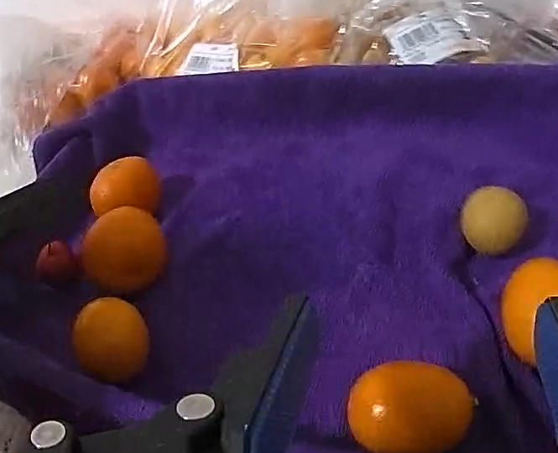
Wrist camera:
Depth to the small yellow fruit at pixel (x=493, y=220), please. Use millimetres. No need to be exact.
Answer: 183 mm
what is distance of the purple towel at pixel (x=350, y=143) to the camera
Use millimetres. No need to be exact.
Answer: 274 mm
What depth would a depth sensor at the camera report for the oval orange fruit at pixel (x=407, y=408)? Use millimetres. No need to be exact.
Answer: 135 mm
Could you estimate how far the point at (x=157, y=152) is from the camera? Use millimetres. No need to be exact.
Answer: 329 mm
Out of the point at (x=54, y=263) and the point at (x=200, y=62), which is closer in?
Answer: the point at (x=54, y=263)
